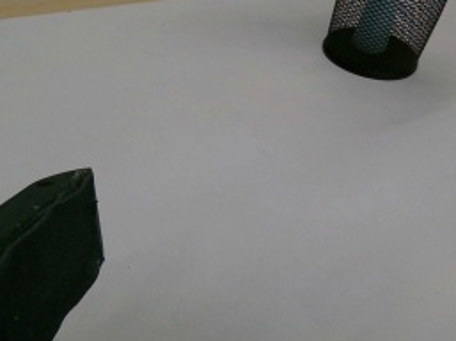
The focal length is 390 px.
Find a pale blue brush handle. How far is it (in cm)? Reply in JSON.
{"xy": [371, 36], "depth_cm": 29.2}
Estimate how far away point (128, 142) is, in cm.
22.3
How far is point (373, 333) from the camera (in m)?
0.159
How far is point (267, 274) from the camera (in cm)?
17.3
